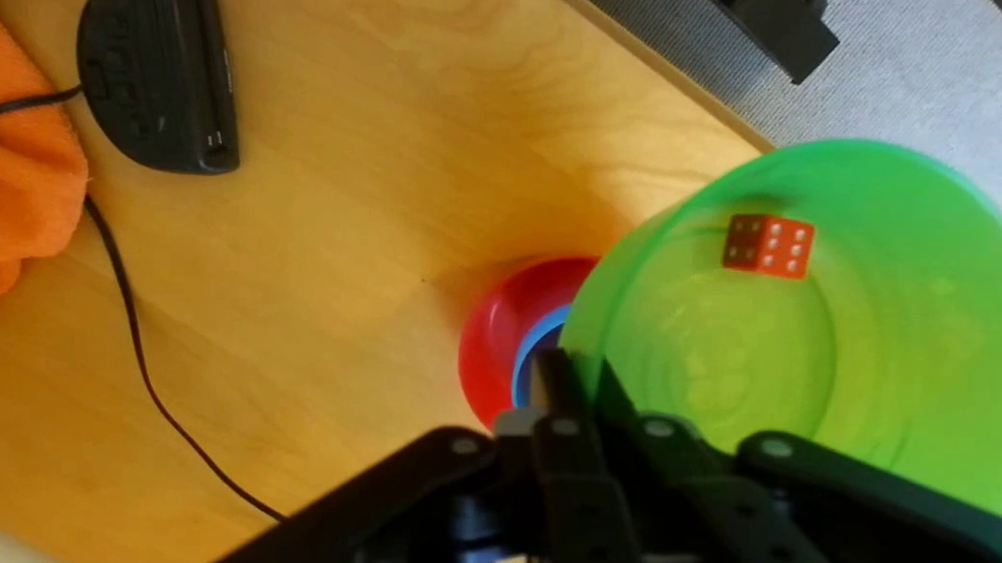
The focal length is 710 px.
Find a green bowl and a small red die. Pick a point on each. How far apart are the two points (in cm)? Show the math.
Green bowl: at (878, 356), depth ≈ 20.2 cm
Small red die: at (766, 240), depth ≈ 19.5 cm
Offset in the image plane ≈ 4.8 cm
Depth offset = 20.2 - 19.5 = 0.7 cm
Straight-line distance = sqrt(offset in the image plane^2 + depth offset^2) = sqrt(4.8^2 + 0.7^2) = 4.9 cm
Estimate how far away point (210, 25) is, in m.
0.350
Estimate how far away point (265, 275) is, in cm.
41.7
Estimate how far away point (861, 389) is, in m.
0.207
